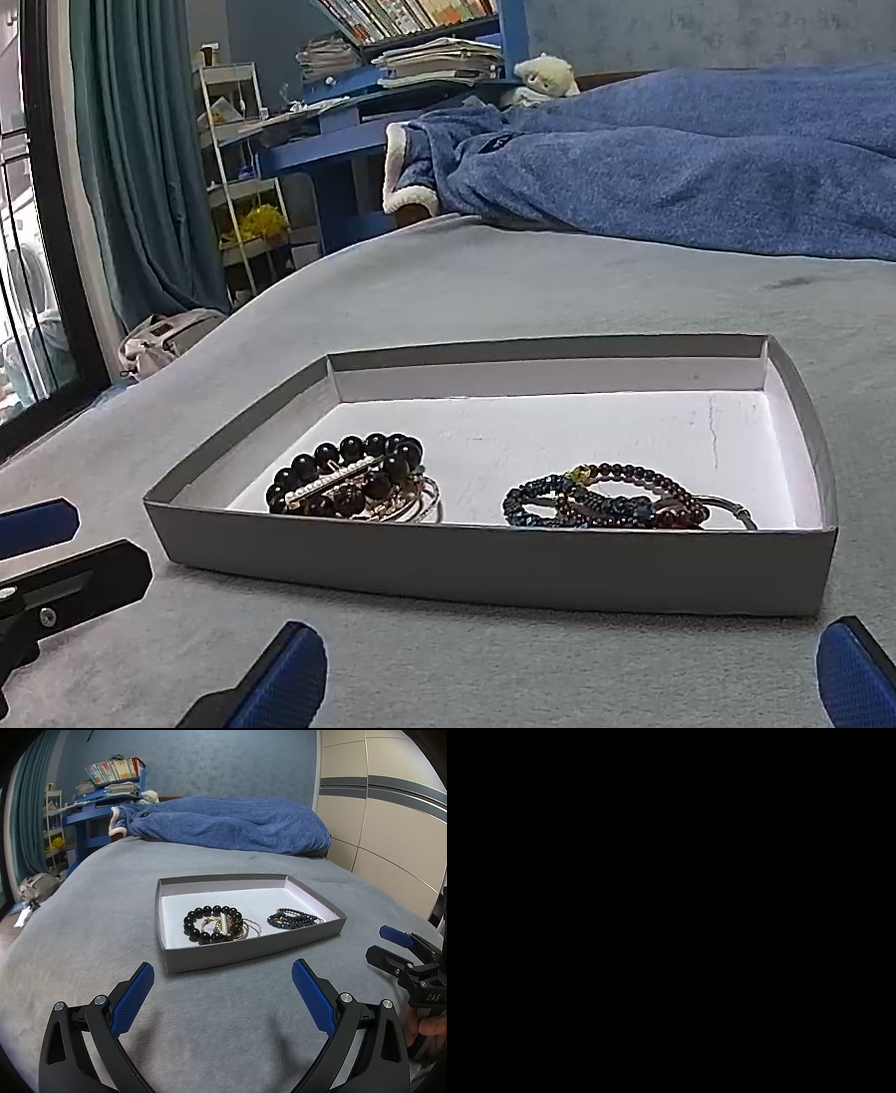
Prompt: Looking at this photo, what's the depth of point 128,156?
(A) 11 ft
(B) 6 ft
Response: (B) 6 ft

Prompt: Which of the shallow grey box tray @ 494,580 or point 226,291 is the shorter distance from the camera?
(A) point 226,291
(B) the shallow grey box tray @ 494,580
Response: (B) the shallow grey box tray @ 494,580

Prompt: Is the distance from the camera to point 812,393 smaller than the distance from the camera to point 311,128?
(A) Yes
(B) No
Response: (A) Yes

